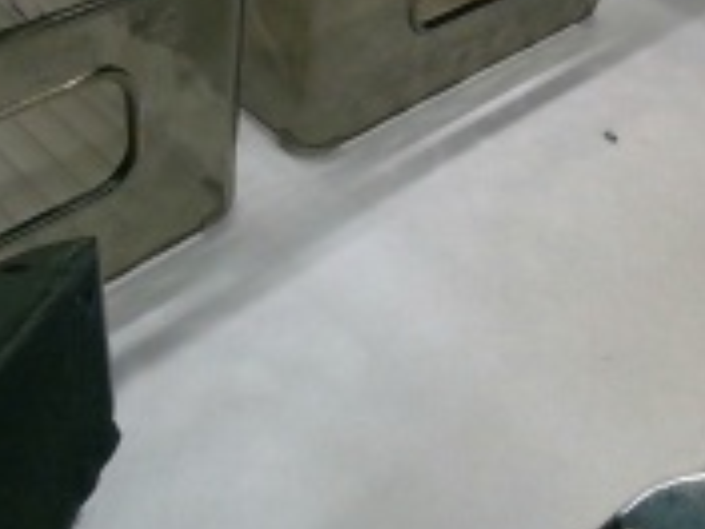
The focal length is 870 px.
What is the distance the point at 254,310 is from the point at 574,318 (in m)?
0.08

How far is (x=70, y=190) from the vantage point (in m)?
0.23

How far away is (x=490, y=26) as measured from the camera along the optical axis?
27.0cm

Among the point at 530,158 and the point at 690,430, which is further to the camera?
the point at 530,158

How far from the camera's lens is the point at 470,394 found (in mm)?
200

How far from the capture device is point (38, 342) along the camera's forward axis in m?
0.08

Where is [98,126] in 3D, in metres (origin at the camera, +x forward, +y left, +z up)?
(0.244, 0.072, 0.039)

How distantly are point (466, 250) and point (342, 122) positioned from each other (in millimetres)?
52

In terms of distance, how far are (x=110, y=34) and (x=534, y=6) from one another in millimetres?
168

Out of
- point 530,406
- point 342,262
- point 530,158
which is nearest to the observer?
point 530,406

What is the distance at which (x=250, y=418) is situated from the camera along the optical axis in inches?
7.43

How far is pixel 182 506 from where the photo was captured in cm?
17.4

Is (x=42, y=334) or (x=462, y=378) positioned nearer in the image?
(x=42, y=334)

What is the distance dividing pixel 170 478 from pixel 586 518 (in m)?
0.09

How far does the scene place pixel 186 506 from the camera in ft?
0.57

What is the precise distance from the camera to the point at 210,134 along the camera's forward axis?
20.2 centimetres

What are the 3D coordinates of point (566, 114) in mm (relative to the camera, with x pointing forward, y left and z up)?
(279, -70, 49)

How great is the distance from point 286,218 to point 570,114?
0.11 metres

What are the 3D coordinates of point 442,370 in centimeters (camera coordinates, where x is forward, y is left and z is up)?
(20.4, -2.1, -2.5)

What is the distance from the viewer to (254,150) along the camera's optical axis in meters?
0.25

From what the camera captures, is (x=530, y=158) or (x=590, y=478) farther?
(x=530, y=158)

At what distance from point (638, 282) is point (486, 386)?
59 mm

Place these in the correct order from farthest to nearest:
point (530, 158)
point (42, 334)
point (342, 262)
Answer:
point (530, 158) → point (342, 262) → point (42, 334)
